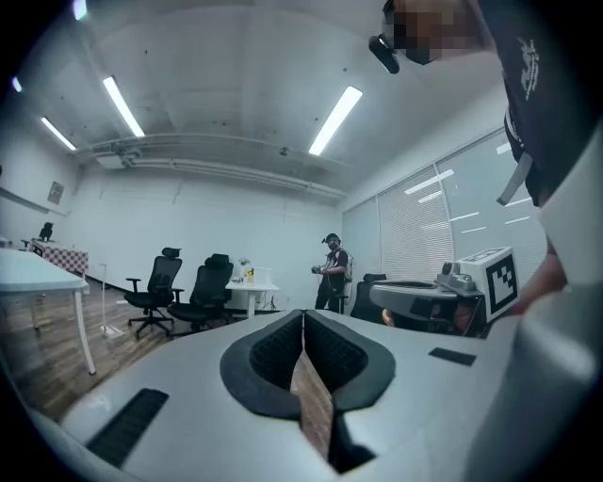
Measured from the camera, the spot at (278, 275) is 280 centimeters away.
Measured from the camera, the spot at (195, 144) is 209 centimeters away.
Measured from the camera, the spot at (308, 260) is 306 centimeters away.
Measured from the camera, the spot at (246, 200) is 285 centimeters away.
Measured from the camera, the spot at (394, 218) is 186 centimeters away.
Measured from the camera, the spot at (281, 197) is 312 centimeters away.
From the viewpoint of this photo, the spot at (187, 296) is 219 centimeters away.
